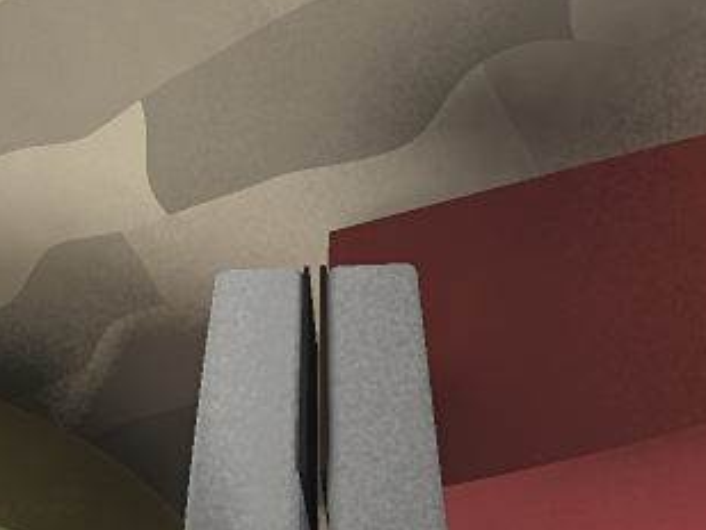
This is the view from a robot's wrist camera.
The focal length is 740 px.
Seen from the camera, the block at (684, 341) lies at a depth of 10.3 cm.
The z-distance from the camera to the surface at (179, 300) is 16.2 cm.
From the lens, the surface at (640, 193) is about 12.7 cm away.
